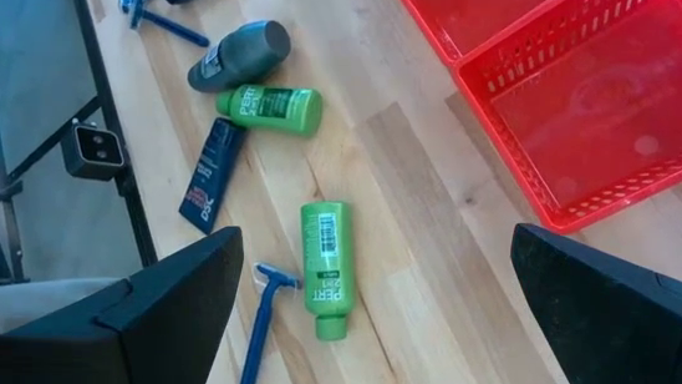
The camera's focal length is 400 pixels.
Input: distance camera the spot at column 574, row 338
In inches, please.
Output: I'd say 3.3 in.
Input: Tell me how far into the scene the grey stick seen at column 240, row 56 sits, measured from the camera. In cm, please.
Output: Maybe 33.4 cm.
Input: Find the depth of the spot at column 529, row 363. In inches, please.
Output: 9.9 in.
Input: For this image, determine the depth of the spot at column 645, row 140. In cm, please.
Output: Its depth is about 23.7 cm.
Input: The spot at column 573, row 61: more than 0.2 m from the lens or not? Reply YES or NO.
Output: YES.
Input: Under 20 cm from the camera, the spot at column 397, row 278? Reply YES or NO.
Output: NO.
